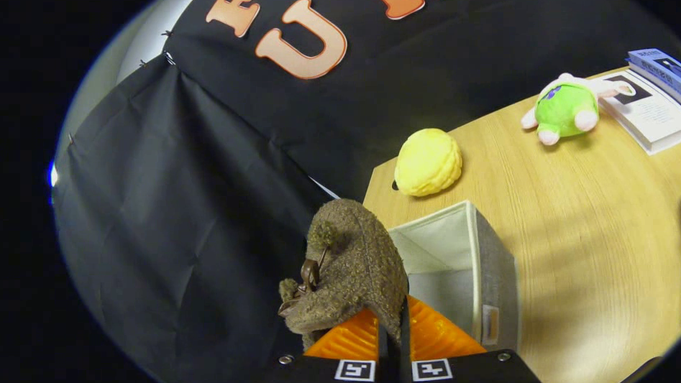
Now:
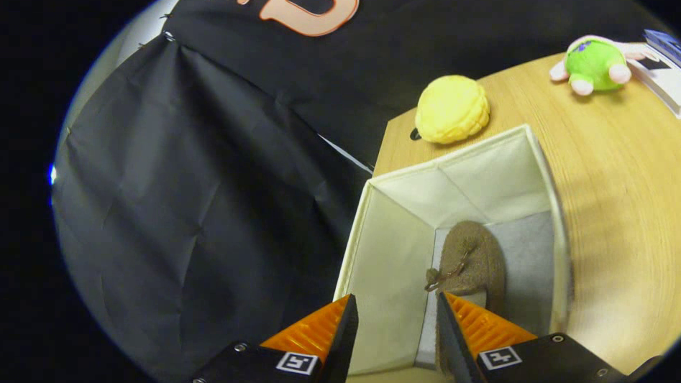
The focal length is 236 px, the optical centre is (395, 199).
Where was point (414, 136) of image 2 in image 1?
[394, 187]
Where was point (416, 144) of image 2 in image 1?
[397, 194]
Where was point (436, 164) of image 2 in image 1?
[397, 229]
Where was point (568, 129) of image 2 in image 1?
[532, 181]
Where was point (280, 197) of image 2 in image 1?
[271, 235]
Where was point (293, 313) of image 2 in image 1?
[282, 342]
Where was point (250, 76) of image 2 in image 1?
[247, 115]
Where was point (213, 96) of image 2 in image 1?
[211, 132]
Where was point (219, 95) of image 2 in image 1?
[217, 131]
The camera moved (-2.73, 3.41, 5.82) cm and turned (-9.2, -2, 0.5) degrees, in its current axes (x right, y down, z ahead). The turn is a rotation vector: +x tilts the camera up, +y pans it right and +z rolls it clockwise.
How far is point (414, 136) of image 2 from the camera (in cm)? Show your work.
Match in image 1: (394, 187)
Lens distortion: too large to triangulate
Estimated depth ≈ 58.5 cm
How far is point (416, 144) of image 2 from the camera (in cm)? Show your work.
Match in image 1: (397, 194)
Lens distortion: too large to triangulate
Estimated depth ≈ 56.3 cm
